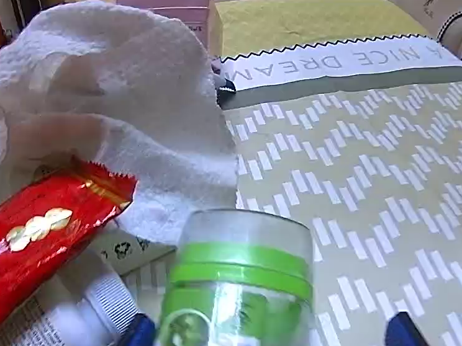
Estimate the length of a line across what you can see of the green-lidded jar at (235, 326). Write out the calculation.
Real span ≈ 4.4 cm
Edges: (160, 314), (307, 338)
Span in pixels = √((307 - 160)² + (338 - 314)²) = 149 px
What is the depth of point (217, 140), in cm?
14.3
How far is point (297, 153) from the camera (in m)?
0.212
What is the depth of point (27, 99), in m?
0.121
